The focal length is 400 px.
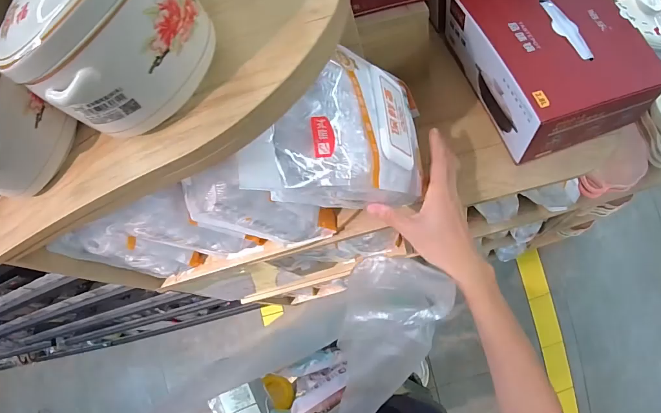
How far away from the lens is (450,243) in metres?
0.409

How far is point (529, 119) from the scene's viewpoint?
15.83 inches

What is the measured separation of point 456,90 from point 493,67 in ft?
0.402

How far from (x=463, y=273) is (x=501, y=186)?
0.167m

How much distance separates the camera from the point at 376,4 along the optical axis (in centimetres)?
42.5

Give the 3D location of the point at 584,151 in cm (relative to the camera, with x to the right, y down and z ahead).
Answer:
(35.8, -8.9, 47.9)

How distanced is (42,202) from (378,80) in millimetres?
349

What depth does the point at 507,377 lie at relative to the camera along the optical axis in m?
0.376

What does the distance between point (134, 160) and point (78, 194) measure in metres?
0.060

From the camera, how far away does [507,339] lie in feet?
1.258

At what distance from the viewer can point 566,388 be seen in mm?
1306

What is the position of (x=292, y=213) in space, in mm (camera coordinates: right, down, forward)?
(-42, 7, 449)

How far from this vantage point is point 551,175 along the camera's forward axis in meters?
0.494

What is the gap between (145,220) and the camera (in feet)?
1.188

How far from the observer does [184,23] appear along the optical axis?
20.6cm

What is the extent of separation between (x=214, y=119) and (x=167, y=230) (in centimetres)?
18.9

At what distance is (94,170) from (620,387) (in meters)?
1.954

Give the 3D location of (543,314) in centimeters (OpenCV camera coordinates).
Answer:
(86.7, 42.4, 140.4)
